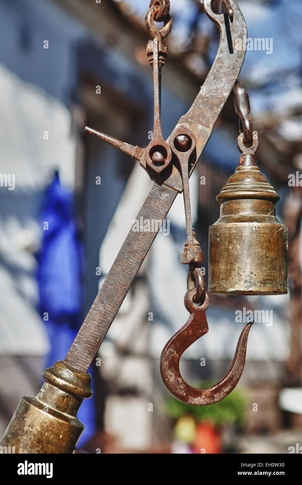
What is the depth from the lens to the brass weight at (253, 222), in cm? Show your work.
Edge pixels: (254, 131), (254, 295)
Physical size parallel to the image plane ~ 12.9 cm
Apparent size = 295 - 131 = 164 px
Focal length ~ 880 px
Distance = focal length * physical size / apparent size = 880 * 12.9 / 164 = 69.2 cm
